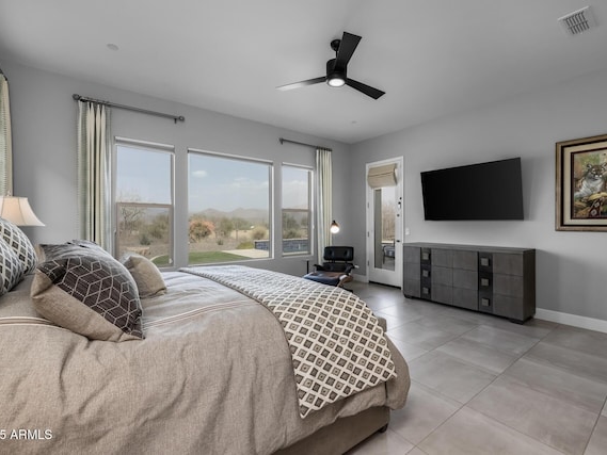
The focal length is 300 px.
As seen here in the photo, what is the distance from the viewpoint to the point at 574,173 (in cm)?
334

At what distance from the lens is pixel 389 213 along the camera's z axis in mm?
5533

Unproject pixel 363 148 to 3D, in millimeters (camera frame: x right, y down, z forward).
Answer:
(1226, -1599, 5993)

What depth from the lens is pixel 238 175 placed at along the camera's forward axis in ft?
16.2

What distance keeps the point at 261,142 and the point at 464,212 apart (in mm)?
3360

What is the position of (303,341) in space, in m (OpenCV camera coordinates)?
(0.00, 0.53, 1.38)

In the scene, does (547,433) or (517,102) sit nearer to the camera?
(547,433)

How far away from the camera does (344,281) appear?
443 centimetres

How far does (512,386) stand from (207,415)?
223 centimetres

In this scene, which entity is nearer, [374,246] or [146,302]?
[146,302]

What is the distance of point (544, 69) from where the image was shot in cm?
315

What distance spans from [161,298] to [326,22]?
248cm

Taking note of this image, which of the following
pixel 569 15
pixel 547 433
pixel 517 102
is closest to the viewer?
pixel 547 433

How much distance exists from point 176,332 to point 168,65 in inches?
121

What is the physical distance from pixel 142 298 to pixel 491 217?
13.7 feet

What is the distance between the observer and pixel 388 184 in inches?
215

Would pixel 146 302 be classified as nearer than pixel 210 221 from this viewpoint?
Yes

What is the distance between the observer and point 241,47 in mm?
2888

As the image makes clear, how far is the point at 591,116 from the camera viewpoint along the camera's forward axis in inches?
127

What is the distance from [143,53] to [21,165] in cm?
181

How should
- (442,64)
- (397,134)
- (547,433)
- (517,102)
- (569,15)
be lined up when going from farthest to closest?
(397,134) → (517,102) → (442,64) → (569,15) → (547,433)

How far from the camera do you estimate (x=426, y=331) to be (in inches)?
128

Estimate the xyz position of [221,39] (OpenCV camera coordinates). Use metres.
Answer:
(-0.75, -1.72, 2.78)
